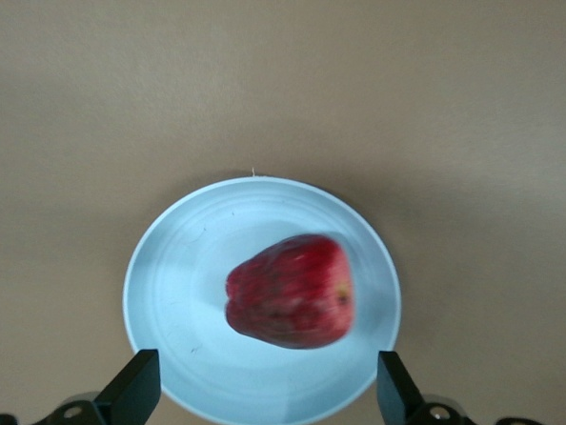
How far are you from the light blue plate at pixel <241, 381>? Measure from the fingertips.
~0.147 m
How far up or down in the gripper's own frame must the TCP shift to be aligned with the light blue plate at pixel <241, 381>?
down by 0.069 m
